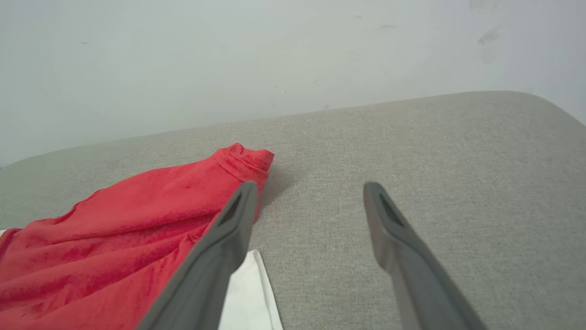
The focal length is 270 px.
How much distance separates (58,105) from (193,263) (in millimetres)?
904

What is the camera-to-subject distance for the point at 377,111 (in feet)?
1.386

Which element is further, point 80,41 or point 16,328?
point 80,41

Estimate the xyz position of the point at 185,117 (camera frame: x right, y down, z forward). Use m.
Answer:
(-0.278, -0.122, 0.712)

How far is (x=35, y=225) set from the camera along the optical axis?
0.319m

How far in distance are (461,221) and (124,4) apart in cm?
70.5

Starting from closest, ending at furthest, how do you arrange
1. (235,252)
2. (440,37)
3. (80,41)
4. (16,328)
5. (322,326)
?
1. (235,252)
2. (322,326)
3. (16,328)
4. (440,37)
5. (80,41)

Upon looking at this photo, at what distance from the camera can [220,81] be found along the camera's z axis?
64.3 centimetres

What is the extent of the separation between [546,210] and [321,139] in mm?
255

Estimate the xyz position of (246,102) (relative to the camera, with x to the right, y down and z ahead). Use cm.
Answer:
(-11.2, -15.3, 67.0)

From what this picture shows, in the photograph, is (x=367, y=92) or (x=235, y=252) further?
(x=367, y=92)

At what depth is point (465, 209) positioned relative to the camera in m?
0.242

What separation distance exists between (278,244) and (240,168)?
84 millimetres

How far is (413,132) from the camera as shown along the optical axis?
0.347 m

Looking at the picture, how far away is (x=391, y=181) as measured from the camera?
28.4cm

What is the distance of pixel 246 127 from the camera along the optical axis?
465 mm

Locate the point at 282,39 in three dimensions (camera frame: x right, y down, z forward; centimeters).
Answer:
(-2.2, -26.4, 57.3)

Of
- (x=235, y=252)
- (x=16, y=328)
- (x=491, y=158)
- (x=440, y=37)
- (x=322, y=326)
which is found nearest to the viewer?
(x=235, y=252)

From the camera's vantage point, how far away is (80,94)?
0.701 meters

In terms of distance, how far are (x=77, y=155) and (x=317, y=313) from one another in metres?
0.563

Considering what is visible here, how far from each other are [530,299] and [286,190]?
0.231 m

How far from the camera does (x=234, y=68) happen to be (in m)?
0.620
